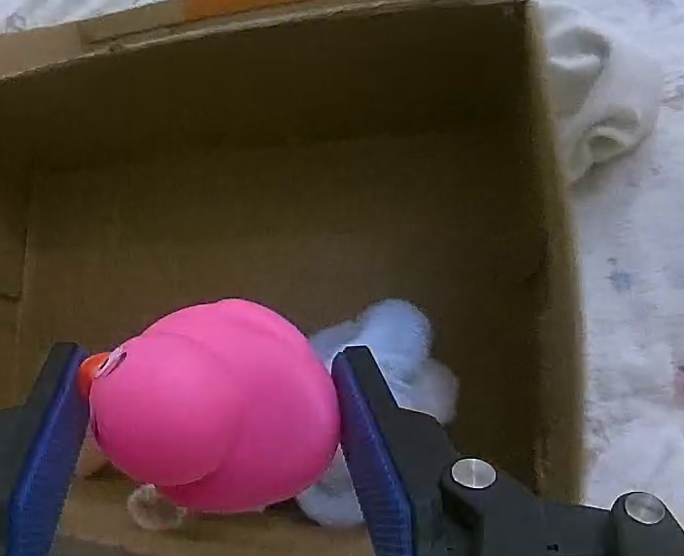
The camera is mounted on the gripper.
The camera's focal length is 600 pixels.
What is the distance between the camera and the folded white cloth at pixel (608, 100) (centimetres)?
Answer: 26.8 centimetres from the camera.
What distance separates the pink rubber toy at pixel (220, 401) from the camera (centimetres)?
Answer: Roughly 9.6 centimetres from the viewpoint.
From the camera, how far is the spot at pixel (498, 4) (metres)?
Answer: 0.184 metres.
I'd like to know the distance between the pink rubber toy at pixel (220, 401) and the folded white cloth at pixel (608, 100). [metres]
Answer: They're about 0.254 metres apart.
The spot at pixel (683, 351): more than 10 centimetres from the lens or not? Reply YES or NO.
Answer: YES
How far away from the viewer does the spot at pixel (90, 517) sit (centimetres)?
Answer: It's about 20.2 centimetres away.
